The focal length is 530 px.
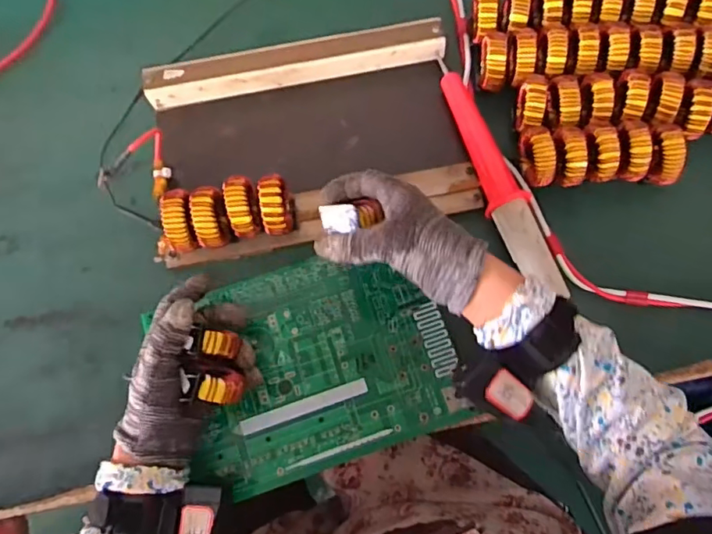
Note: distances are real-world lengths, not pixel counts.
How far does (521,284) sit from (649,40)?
0.306 metres

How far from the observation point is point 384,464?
0.551m

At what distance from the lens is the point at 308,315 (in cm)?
48.3

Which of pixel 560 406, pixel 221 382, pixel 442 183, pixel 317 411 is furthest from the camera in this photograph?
pixel 442 183

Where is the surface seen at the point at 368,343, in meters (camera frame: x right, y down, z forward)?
(0.012, 0.069, 0.470)

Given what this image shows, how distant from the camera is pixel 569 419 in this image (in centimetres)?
37.1

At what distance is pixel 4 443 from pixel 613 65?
0.638m

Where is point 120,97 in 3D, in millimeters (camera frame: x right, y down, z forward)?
(-237, -170, 569)

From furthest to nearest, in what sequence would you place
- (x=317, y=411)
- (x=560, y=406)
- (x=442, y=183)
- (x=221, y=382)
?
(x=442, y=183) → (x=317, y=411) → (x=221, y=382) → (x=560, y=406)

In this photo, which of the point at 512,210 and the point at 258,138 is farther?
the point at 258,138

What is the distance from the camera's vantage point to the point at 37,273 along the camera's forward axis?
0.509m

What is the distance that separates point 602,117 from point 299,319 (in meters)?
0.334

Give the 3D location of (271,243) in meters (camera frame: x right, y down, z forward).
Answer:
(-0.076, -0.021, 0.494)

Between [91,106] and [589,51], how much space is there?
0.492 metres

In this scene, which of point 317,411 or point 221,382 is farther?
point 317,411

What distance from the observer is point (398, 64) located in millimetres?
545

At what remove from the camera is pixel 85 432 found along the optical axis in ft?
1.533

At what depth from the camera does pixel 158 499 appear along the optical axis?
1.294 feet

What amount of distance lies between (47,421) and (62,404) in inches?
0.67

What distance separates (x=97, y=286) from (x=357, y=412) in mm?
265

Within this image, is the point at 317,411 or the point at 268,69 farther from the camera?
the point at 268,69

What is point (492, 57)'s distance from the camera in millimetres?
502

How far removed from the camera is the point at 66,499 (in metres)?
0.453
